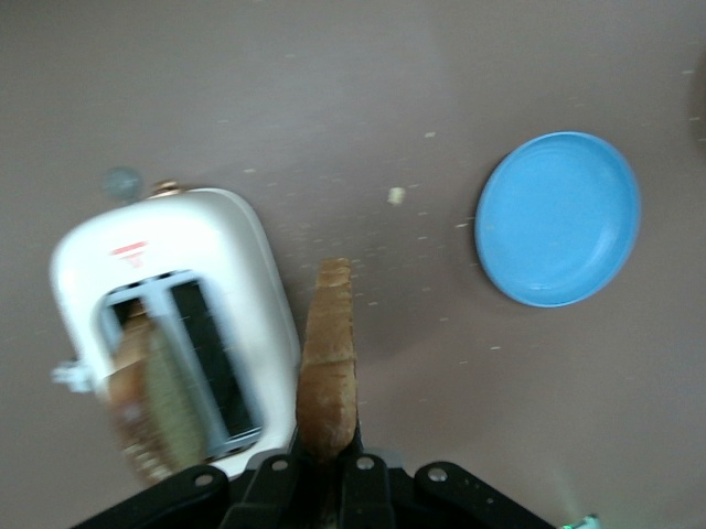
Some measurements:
Q1. From where the camera sits, does the point at (662,373) lie nearer than the point at (516,169)? True or false?
A1. false

Q2. Give the 3D distance separating the point at (446,119) and the point at (280,133). Answer in a sentence.
A2. Measured in 3D, the distance from the point at (446,119) to the point at (280,133) is 17.8 cm.

Q3. How far into the scene is the point at (184,353), counting from the camera? Answer in a sentence.
A3. Measured from the camera, the point at (184,353) is 31.3 cm away.

Q4. Give me the depth of the point at (280,133). Answer in a sentence.
A4. The z-distance from the camera to the point at (280,133) is 44.0 cm.

Q5. the camera and the point at (446,119) less than 30 cm apart? True or false?
A5. false

Q6. Please compare the point at (576,425) and the point at (96,36) and say which is nearer to the camera. Answer in a sentence.
A6. Between the point at (576,425) and the point at (96,36), the one closer to the camera is the point at (96,36).

Q7. Quick check: how far is the point at (516,169) from the point at (184,353)? Answer in a sentence.
A7. The point at (184,353) lies at a distance from the point at (516,169) of about 38.9 cm.

